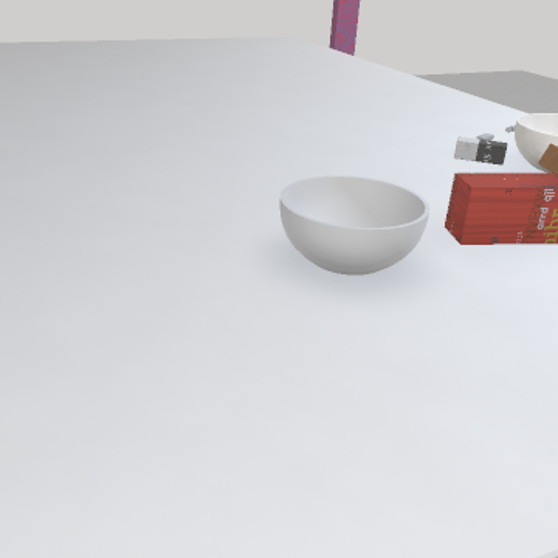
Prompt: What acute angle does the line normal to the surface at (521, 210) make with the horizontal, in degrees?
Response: 0

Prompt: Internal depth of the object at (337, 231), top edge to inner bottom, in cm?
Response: 5

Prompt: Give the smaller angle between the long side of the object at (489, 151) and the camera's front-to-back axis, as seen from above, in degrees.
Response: 72

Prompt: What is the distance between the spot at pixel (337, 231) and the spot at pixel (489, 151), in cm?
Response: 42

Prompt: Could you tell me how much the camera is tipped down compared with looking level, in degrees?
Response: 28

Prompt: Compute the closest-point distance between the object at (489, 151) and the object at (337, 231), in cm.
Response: 29

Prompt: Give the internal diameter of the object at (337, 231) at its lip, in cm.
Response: 12

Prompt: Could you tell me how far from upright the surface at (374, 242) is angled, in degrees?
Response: 6

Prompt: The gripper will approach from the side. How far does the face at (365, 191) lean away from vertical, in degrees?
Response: 6

